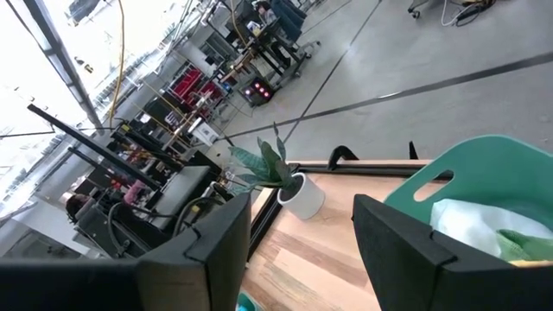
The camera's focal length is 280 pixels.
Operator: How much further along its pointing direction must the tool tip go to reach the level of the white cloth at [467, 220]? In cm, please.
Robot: 19.3 cm forward.
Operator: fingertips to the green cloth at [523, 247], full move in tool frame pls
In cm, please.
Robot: Shift 23.0 cm right, 12.2 cm down and 12.9 cm forward.
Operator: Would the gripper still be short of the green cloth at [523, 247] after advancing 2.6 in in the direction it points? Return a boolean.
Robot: True
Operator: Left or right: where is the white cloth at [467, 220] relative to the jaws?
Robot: From what I can see, right.
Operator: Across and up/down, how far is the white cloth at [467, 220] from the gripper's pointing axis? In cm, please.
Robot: In the end effector's frame, pointing the fingers straight at the white cloth at [467, 220] calls for a shift of 22.0 cm right and 13.4 cm down.
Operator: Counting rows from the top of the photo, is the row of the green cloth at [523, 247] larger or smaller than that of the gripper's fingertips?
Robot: The row number is larger for the green cloth at [523, 247].
